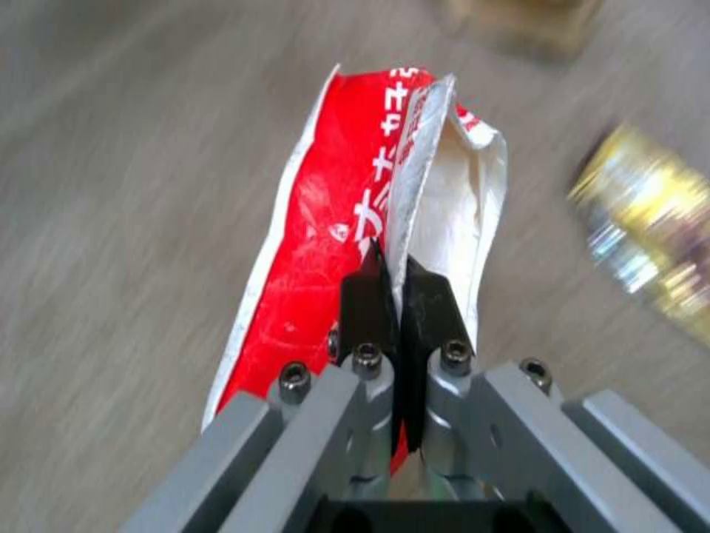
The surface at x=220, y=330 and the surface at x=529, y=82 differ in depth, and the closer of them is the surface at x=220, y=330.
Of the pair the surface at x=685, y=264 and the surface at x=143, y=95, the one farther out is the surface at x=143, y=95.
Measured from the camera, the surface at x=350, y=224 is 15.2 cm away.
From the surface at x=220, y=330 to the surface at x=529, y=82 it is 30.1 cm.
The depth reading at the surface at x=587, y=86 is 31.6 cm.
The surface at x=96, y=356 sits 22.7 cm from the camera.
